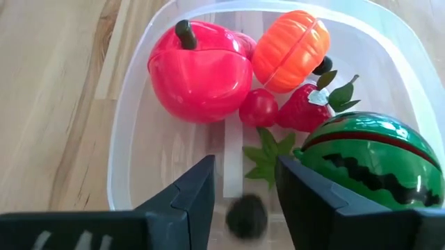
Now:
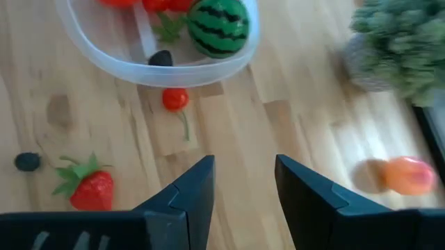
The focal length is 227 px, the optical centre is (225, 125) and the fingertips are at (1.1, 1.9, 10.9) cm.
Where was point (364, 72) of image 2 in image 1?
out of view
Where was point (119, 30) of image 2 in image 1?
[198, 151]
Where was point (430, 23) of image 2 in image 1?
out of view
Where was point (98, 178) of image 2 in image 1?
out of view
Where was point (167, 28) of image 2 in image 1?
[268, 153]
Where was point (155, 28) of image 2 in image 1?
[249, 152]
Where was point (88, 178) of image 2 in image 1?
out of view
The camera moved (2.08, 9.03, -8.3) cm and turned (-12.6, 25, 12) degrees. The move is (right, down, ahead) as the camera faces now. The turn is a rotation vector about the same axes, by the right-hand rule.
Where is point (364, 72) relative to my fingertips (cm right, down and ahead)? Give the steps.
Match in image 1: out of view, so can't triangulate
Depth by eye ≈ 28.0 cm
Right of the camera ≈ 17.3 cm
Down from the camera ≈ -6.7 cm
From the fingertips = (right, down, depth) - fingertips = (17.3, -6.7, 28.0) - (1.1, 1.9, 10.9) = (16.2, -8.6, 17.1) cm
Between the fingers? no
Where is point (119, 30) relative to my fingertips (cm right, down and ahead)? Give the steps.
Match in image 1: (198, 151)
Lens distortion: small
With the camera's turn undone = (198, 151) rotated by (12.6, -25, -12) degrees = (87, 118)
Shift in y = 118 - 30 = 88 px
Pixels from centre = 118 - 125 = -7 px
Depth = (focal length · move down - pixels from centre · move ahead) / shift = (227 · 9.03 - (-7) · (-8.3)) / 88 = (2049.81 - 58.1) / 88 = 1991.71 / 88 = 22.6 cm
Right of the camera ≈ -10.8 cm
Down from the camera ≈ -9.7 cm
From the fingertips = (right, down, depth) - fingertips = (-10.8, -9.7, 22.6) - (1.1, 1.9, 10.9) = (-11.9, -11.6, 11.7) cm
Between the fingers? no
